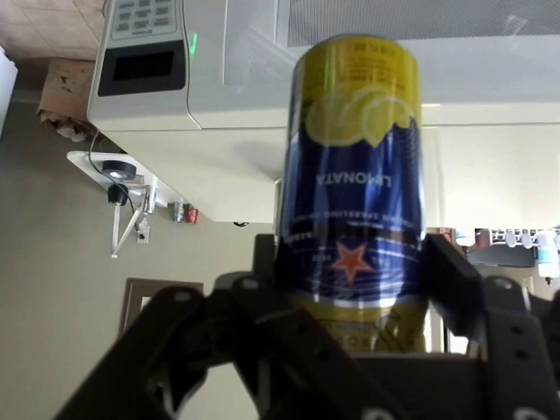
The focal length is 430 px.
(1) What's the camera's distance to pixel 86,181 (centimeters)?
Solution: Estimated at 262.4 centimeters.
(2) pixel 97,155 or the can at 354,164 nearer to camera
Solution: Going with the can at 354,164.
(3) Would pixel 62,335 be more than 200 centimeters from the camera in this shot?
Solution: yes
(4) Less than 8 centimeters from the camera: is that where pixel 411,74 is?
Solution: no
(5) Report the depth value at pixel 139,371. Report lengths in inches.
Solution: It's roughly 3.4 inches from the lens.
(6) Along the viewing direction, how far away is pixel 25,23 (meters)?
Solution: About 2.334 meters from the camera.
